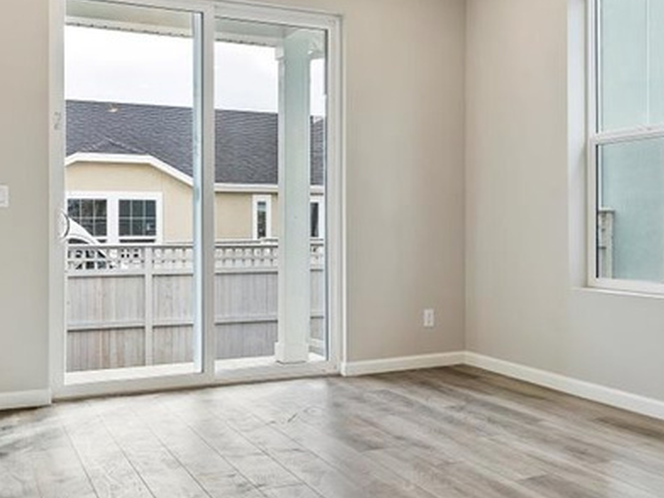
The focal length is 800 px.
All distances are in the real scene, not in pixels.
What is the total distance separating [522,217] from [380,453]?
2185 mm

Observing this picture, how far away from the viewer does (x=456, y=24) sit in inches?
225

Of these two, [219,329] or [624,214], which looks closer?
[624,214]

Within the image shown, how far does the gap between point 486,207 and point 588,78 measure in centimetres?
120

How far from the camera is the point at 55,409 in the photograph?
4.62 metres

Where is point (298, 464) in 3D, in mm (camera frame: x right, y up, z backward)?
(-124, -904, -3406)

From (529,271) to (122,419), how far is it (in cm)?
257

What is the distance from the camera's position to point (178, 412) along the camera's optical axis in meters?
4.47

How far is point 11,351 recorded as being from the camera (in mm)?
4664

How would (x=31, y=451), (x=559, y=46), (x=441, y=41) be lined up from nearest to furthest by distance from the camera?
(x=31, y=451) → (x=559, y=46) → (x=441, y=41)

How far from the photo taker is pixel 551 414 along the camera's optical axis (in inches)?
164

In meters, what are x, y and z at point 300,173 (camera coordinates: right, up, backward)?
(-0.19, 0.52, -5.48)

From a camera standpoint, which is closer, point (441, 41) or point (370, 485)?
point (370, 485)

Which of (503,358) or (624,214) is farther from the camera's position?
(503,358)

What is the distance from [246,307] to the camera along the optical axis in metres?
5.35

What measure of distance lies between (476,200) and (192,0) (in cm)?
232

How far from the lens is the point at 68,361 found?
16.1ft

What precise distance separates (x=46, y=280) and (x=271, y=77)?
1.92 m

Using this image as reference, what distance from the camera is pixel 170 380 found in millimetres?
5067

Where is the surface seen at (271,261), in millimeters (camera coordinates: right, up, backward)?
(-382, -79, -5430)

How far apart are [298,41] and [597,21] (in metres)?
2.00

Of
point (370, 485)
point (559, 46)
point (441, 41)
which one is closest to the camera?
point (370, 485)

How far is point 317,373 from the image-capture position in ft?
17.9
